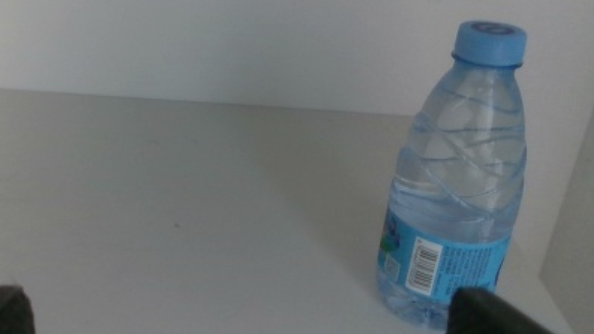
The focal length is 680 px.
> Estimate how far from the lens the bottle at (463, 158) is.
around 33.4 centimeters
